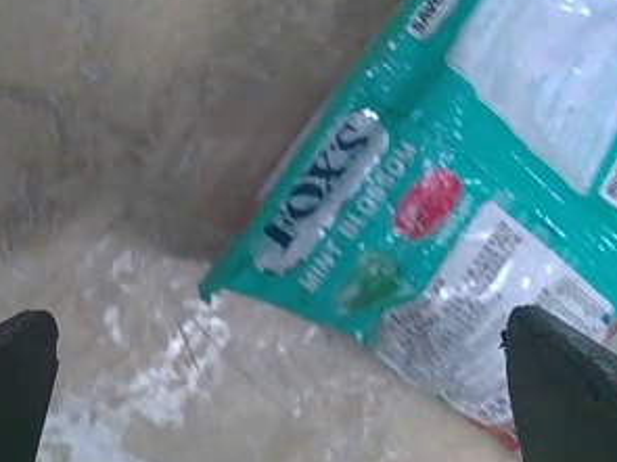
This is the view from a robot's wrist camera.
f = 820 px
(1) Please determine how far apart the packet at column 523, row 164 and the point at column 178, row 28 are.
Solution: around 3 inches
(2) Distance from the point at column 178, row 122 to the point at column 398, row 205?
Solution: around 2 inches
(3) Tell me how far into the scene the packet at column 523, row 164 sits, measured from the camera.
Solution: around 8 inches
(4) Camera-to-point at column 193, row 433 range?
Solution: around 8 inches
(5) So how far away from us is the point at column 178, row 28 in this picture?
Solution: around 7 inches
